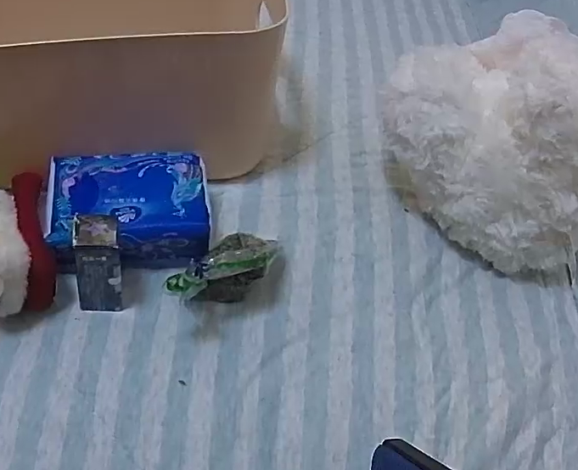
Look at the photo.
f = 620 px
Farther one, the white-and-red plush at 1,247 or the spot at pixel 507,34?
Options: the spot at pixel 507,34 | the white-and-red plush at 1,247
the spot at pixel 507,34
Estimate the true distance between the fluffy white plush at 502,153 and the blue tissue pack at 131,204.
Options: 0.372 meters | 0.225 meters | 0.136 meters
0.225 meters
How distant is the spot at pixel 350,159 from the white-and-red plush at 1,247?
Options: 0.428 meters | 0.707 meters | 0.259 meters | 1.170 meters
0.259 meters
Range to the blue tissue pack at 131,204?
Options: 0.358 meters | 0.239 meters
0.358 meters
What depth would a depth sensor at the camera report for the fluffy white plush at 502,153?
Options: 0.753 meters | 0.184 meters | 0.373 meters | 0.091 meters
0.373 meters
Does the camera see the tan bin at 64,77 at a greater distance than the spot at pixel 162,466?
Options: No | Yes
Yes
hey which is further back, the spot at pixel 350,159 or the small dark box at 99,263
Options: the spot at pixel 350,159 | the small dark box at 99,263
the spot at pixel 350,159
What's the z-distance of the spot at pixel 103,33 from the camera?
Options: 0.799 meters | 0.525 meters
0.525 meters
